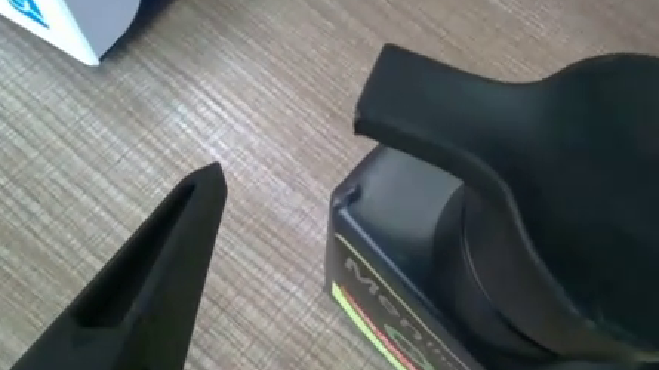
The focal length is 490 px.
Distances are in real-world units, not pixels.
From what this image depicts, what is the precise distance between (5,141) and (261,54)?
0.101m

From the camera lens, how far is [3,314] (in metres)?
0.171

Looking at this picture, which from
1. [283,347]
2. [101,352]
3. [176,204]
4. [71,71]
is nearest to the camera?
[101,352]

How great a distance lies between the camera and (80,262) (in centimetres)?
17.7

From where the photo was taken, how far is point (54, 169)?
18.8 centimetres

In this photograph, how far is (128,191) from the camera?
0.610 feet

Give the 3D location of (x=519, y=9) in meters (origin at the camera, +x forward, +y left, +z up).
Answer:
(0.221, -0.089, 0.082)

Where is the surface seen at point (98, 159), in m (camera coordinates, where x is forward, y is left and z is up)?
(0.190, 0.086, 0.010)

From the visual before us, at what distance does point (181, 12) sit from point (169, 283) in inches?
6.16

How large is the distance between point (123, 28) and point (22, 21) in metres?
0.039

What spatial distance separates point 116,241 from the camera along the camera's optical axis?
0.179 metres

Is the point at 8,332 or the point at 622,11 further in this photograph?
the point at 622,11

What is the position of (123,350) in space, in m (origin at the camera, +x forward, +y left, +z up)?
(0.073, 0.030, -0.024)

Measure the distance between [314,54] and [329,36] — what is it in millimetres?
11

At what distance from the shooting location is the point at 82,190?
0.186 meters

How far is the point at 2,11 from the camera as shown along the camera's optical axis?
19.9 centimetres

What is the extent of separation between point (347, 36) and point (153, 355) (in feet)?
0.540

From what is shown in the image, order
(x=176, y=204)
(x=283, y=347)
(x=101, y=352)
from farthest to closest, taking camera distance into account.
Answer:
(x=283, y=347) → (x=176, y=204) → (x=101, y=352)

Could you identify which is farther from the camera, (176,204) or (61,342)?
(176,204)

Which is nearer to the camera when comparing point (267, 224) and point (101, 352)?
point (101, 352)

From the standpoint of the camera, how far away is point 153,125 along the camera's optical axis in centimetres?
19.5

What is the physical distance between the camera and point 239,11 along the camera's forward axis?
0.706 ft

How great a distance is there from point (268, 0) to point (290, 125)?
62 mm
